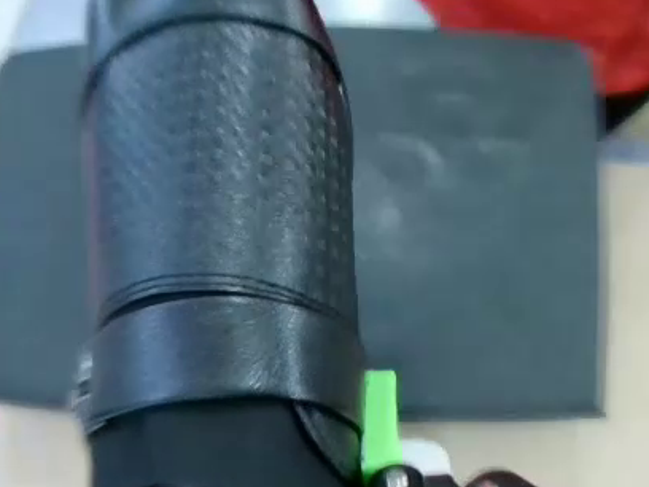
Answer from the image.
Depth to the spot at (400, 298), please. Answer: 35.3 centimetres
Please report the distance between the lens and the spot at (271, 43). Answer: 12.8 centimetres
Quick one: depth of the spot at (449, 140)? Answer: 35.8 centimetres
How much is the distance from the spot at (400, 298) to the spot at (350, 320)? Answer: 23.3 centimetres
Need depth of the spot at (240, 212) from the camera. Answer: 11.5 centimetres
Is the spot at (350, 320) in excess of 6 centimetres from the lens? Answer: Yep
